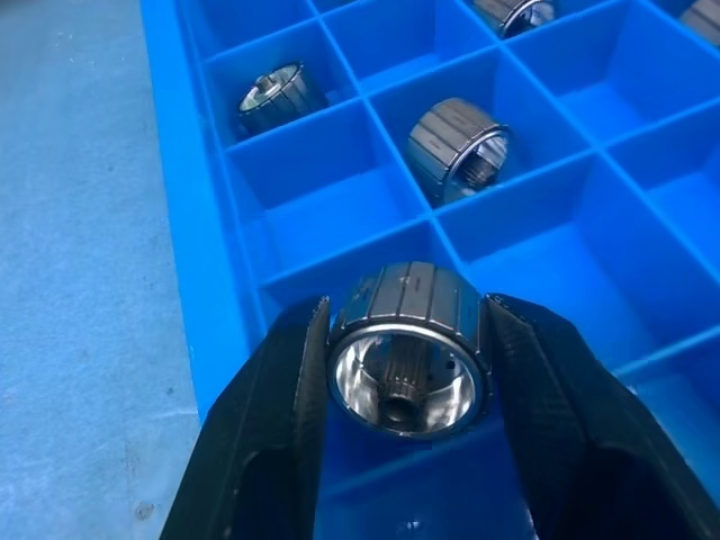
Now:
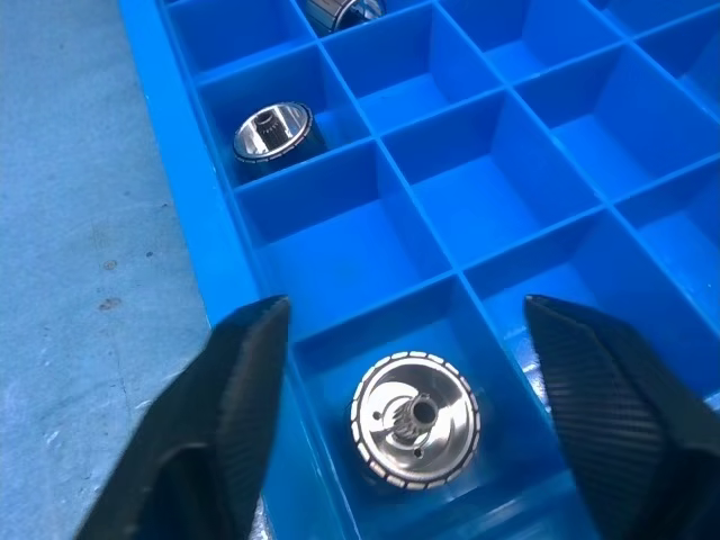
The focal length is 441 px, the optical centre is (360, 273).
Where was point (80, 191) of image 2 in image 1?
[101, 377]
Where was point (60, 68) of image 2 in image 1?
[94, 195]
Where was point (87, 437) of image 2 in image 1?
out of view
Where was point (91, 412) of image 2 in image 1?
out of view
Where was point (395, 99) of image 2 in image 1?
[511, 269]
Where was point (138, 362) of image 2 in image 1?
out of view
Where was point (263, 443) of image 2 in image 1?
on the gripper
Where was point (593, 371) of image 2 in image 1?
on the gripper
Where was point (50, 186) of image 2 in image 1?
[68, 364]
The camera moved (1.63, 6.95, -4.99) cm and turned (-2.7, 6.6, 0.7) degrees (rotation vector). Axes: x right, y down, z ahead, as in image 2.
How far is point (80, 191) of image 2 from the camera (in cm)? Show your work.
In image 1: (101, 377)
Lens distortion: small
With the camera's turn undone = (101, 377) rotated by (2.7, -6.6, -0.7) degrees = (32, 366)
Shift in y = 366 - 191 = 175 px
Pixels from centre = 366 - 273 = 93 px
Depth = (focal length * move down - pixels from centre * move ahead) / shift = (441 * 6.95 - 93 * (-4.99)) / 175 = (3064.95 - (-464.07)) / 175 = 3529.02 / 175 = 20.2 cm
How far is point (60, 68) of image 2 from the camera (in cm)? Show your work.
In image 1: (94, 195)
Lens distortion: too large to triangulate
Depth by eye ~ 24.0 cm
